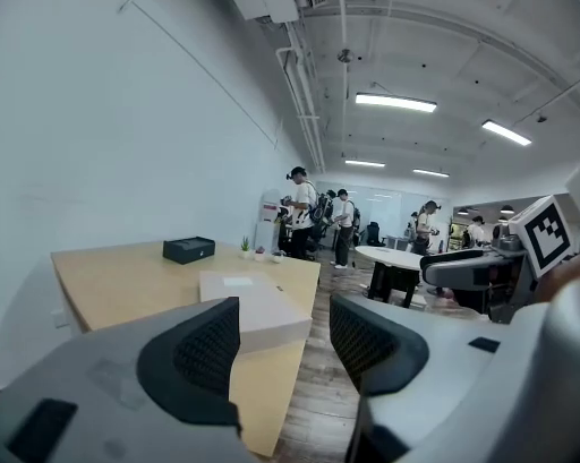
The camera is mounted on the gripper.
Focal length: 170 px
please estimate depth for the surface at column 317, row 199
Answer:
Approximately 214.2cm
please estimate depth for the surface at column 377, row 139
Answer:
Approximately 446.8cm
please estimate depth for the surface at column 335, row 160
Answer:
Approximately 508.5cm
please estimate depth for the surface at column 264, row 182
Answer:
Approximately 246.7cm
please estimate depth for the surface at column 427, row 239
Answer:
Approximately 265.0cm
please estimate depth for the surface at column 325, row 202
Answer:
Approximately 213.7cm
